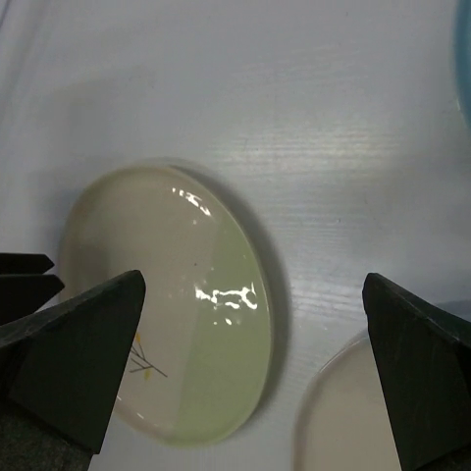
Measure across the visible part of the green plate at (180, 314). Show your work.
True size ≈ 20.8 cm
Edges: (113, 171), (232, 433)
Apparent size = √((232 − 113)² + (433 − 171)²) = 288 px
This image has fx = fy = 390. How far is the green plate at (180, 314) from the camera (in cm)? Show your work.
Distance = focal length × true size ÷ apparent size = 390 × 20.8 ÷ 288 = 28.2 cm
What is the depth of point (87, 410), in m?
0.105
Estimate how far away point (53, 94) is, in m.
0.324
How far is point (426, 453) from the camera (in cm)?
9.2
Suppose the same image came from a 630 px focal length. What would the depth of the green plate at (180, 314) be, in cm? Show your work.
Distance = focal length × true size ÷ apparent size = 630 × 20.8 ÷ 288 = 45.5 cm
